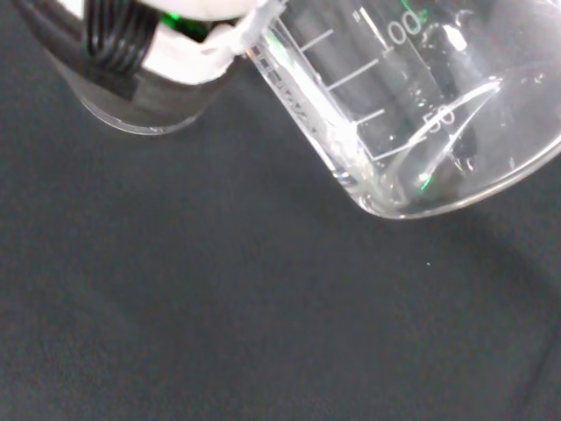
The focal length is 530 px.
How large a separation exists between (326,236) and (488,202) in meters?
0.100

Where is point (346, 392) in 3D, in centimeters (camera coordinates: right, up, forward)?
(2.8, -8.1, 24.0)

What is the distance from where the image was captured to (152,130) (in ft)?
0.771

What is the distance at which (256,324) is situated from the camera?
0.763ft

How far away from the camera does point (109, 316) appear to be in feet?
0.699

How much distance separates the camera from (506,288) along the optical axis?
11.14 inches

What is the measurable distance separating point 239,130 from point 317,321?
9.6 cm

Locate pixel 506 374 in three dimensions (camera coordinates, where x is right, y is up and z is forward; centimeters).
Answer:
(11.2, -8.2, 27.1)

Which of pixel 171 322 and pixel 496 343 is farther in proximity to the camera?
pixel 496 343

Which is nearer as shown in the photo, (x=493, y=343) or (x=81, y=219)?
(x=81, y=219)

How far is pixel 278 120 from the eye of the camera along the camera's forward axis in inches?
10.21

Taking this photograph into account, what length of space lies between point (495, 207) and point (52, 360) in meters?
0.229

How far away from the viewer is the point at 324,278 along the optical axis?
9.78 inches

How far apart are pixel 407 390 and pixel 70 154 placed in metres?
0.182

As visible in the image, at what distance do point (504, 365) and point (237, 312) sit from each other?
14.1 centimetres

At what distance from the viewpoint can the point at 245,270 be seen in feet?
0.775

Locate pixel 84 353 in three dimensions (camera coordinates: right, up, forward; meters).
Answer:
(-0.076, -0.054, 0.207)

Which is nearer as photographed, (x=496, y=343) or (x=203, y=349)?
(x=203, y=349)

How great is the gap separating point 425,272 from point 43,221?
6.95 inches

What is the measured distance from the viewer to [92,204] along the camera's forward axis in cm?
22.0

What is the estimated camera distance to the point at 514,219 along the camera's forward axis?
296mm
